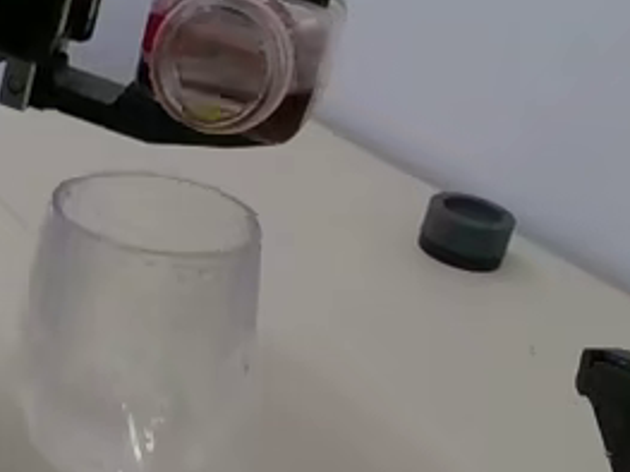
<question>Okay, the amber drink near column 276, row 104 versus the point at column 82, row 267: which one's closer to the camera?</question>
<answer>the point at column 82, row 267</answer>
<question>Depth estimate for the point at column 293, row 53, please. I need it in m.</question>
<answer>0.298 meters</answer>
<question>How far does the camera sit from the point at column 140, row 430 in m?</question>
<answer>0.261 meters</answer>
